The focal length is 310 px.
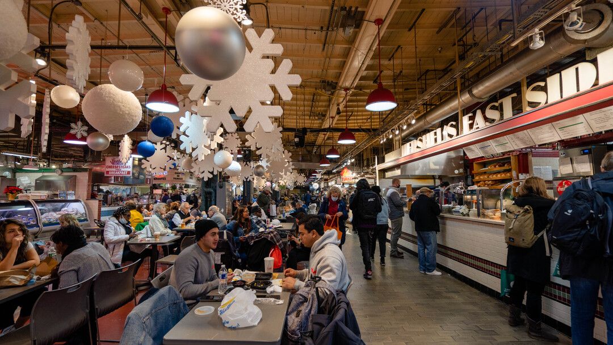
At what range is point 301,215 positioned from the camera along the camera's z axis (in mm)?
7543

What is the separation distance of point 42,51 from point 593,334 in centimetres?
865

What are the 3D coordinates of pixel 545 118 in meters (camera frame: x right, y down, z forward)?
(3.67, -0.83, 4.79)

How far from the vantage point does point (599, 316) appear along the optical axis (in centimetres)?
329

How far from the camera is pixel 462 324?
3949mm

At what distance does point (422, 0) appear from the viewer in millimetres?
5242

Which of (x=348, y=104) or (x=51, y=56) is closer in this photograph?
(x=51, y=56)

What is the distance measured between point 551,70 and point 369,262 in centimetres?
573

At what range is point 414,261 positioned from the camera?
24.7 feet

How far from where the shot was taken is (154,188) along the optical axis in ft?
78.2

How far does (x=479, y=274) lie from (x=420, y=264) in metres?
1.37

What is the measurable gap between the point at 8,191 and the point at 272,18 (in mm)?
7403

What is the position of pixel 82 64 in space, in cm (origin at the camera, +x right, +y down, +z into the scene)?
(-191, -92, 266)

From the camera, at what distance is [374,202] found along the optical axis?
6.51 m

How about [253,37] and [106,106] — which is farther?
[106,106]

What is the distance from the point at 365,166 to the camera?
72.3ft

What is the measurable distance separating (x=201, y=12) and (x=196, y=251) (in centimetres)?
225

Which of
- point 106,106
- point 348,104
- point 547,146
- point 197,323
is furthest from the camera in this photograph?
point 348,104

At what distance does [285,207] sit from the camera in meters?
15.0

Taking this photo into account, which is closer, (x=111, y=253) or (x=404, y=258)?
(x=111, y=253)

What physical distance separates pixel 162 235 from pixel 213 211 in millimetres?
1686

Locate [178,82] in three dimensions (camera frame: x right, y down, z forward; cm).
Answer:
(-346, -244, 843)

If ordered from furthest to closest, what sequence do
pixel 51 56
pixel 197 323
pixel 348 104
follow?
pixel 348 104 > pixel 51 56 > pixel 197 323
